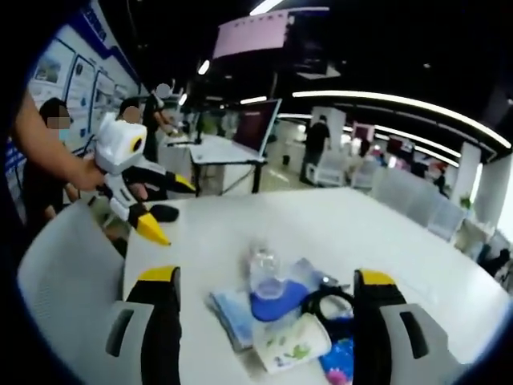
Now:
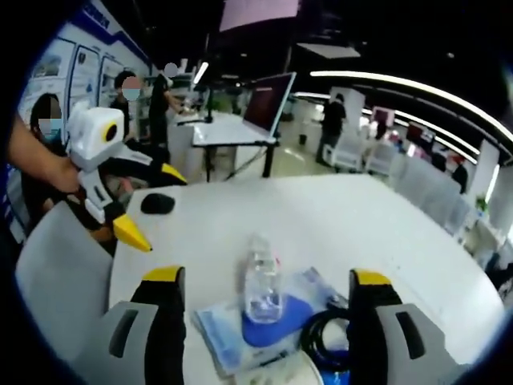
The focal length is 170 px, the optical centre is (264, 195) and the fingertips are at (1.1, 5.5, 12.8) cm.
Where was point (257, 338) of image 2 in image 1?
[265, 314]
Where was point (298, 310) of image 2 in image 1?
[296, 291]
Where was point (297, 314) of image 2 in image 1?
[296, 293]
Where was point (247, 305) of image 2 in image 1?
[253, 287]
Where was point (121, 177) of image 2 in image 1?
[138, 184]
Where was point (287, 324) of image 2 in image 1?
[288, 302]
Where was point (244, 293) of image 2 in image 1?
[250, 279]
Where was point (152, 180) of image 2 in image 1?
[166, 188]
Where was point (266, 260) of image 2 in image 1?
[268, 249]
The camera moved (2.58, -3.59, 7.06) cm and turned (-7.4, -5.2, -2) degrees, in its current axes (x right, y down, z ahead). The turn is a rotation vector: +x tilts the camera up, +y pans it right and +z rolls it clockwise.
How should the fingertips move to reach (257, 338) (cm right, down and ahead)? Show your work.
In image 1: (265, 314)
Lens distortion: too large to triangulate
Estimated depth: about 16.5 cm
Right of the camera: about -0.8 cm
Down from the camera: about 18.9 cm
From the fingertips = (right, down, depth) - fingertips = (-0.8, 18.9, 16.5) - (1.1, 5.5, 12.8) = (-1.9, 13.4, 3.7) cm
If I closed now, would that point be between the fingertips? no
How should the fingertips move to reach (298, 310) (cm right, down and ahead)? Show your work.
In image 1: (296, 291)
Lens distortion: too large to triangulate
Estimated depth: about 20.9 cm
Right of the camera: about 5.2 cm
Down from the camera: about 17.3 cm
From the fingertips = (right, down, depth) - fingertips = (5.2, 17.3, 20.9) - (1.1, 5.5, 12.8) = (4.1, 11.8, 8.1) cm
If I closed now, would that point be between the fingertips? no
